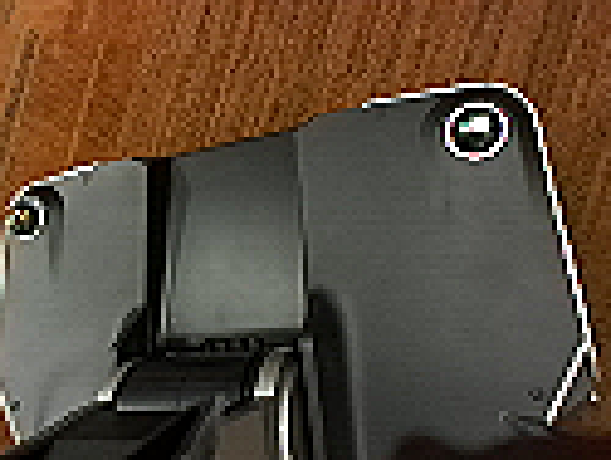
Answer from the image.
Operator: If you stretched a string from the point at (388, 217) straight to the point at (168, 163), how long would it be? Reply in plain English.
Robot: Around 0.281 m, point to point.
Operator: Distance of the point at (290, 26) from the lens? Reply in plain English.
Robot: It's roughly 0.729 m from the lens.
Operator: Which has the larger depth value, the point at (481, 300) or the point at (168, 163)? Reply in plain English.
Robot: The point at (168, 163), it's more distant.
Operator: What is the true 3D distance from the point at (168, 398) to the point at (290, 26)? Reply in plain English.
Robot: Looks like 0.613 m.
